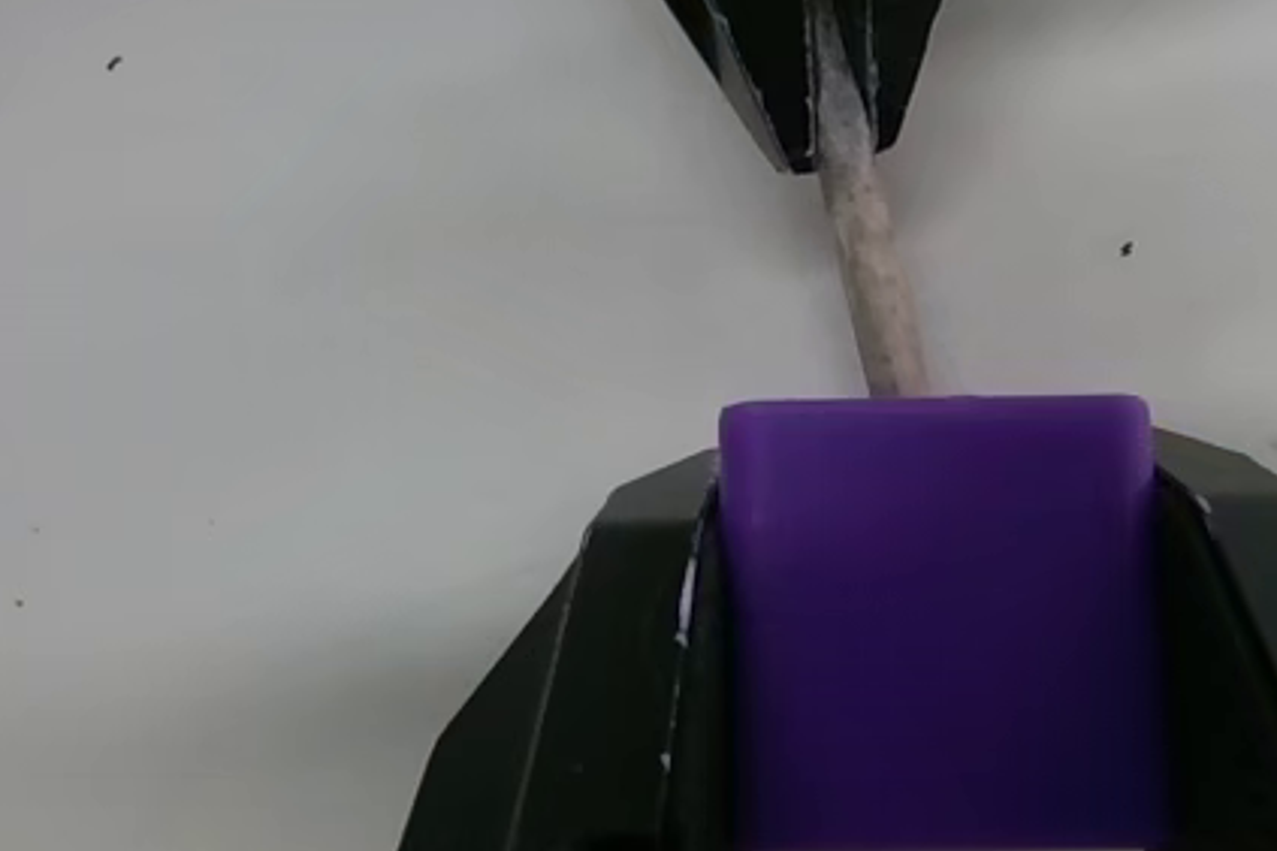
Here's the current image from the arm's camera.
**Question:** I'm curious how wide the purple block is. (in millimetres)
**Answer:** 27 mm

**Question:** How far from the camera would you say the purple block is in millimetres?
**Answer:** 76 mm

